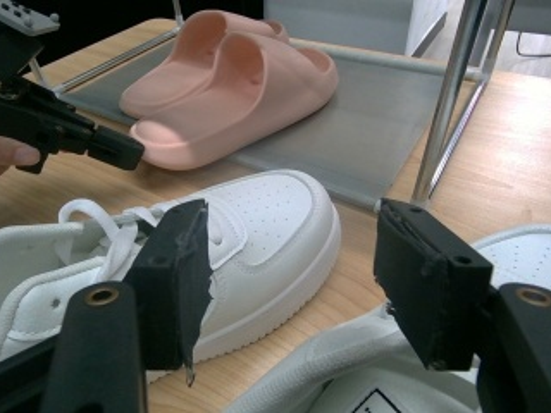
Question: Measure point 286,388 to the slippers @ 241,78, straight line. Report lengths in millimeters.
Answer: Approximately 351 mm.

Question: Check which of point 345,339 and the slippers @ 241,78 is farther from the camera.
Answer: The slippers @ 241,78.

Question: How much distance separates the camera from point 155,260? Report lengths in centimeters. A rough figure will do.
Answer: Approximately 7 cm.

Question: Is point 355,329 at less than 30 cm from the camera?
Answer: Yep.

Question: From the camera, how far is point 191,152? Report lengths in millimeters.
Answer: Approximately 327 mm.

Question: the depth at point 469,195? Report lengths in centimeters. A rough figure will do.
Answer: Approximately 31 cm.

